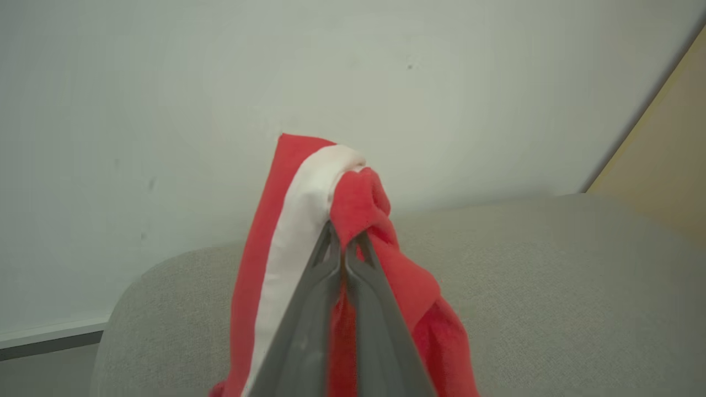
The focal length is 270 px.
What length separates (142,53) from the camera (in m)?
0.27

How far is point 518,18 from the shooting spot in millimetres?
379

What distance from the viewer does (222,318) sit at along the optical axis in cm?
22.6

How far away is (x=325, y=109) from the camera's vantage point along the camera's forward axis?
377mm

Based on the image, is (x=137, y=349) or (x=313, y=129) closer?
(x=137, y=349)

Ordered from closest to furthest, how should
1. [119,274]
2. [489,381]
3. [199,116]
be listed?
[489,381] < [199,116] < [119,274]

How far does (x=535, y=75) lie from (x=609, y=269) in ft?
1.11

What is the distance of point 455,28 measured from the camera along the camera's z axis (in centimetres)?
36.2

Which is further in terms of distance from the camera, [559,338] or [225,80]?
[225,80]

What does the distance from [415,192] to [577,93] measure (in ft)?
1.24

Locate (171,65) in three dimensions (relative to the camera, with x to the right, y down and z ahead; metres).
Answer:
(-0.205, -0.173, 0.289)

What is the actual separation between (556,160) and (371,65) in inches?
20.98

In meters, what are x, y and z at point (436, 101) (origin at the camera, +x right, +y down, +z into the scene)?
(0.131, -0.190, 0.425)

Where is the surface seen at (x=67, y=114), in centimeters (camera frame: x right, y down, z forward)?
(-32.5, -12.0, 28.0)

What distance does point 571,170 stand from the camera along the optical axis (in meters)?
0.67

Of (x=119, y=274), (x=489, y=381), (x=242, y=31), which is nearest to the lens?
(x=489, y=381)

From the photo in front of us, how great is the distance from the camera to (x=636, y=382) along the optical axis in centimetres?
22.8

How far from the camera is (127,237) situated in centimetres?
39.3

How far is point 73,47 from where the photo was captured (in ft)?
0.82

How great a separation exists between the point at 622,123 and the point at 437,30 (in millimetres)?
626

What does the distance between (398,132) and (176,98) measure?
0.31 metres

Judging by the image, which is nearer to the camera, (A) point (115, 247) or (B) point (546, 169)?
(A) point (115, 247)

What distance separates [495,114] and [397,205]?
24.3 centimetres
